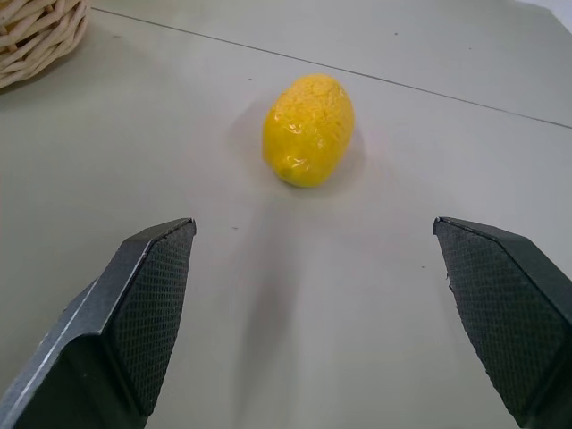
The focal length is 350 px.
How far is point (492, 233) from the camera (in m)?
0.078
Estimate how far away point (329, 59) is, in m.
0.297
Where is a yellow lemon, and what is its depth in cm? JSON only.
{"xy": [308, 124], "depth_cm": 18.1}
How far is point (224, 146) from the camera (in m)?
0.218
